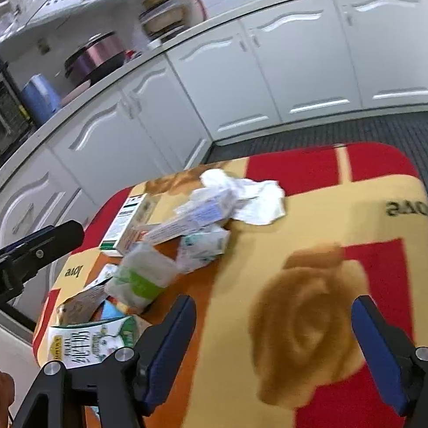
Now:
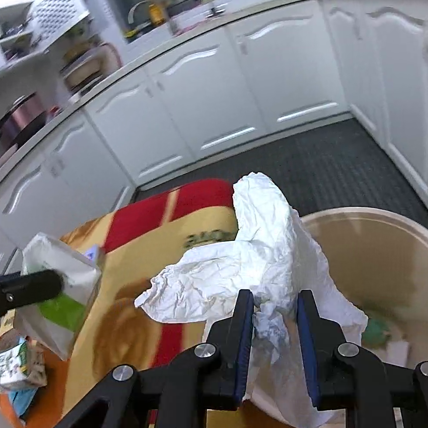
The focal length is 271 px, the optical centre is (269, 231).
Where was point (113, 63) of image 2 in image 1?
[197, 15]
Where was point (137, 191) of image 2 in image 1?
[213, 146]
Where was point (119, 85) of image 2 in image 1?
[210, 35]
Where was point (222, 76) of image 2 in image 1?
[323, 43]
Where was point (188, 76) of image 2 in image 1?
[287, 36]
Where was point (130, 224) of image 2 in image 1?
[284, 175]
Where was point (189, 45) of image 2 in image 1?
[292, 5]
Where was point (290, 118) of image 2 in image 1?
[385, 97]
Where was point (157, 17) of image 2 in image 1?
out of view
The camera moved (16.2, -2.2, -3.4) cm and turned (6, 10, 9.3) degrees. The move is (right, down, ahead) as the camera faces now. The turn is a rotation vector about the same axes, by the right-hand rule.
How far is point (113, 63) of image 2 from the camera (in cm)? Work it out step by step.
In image 1: (197, 15)
Lens distortion: too large to triangulate
Depth ≈ 141.5 cm
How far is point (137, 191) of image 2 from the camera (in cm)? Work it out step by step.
In image 1: (213, 146)
Lens distortion: too large to triangulate
Depth ≈ 161.1 cm
